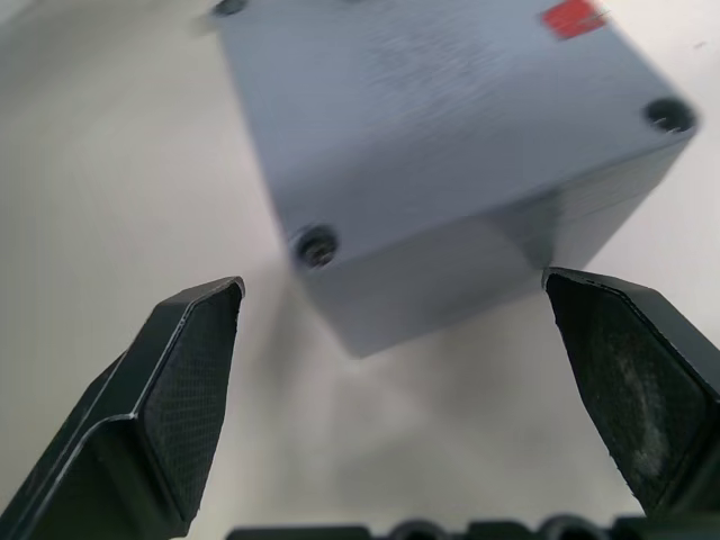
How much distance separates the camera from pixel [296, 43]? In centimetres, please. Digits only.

9.5

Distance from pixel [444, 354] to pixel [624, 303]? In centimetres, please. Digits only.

5.6

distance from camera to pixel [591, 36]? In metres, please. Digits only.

0.082

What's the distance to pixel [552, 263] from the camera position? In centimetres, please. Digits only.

10.3

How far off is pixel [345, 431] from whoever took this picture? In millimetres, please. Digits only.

121

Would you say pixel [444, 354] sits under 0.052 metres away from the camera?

Nope

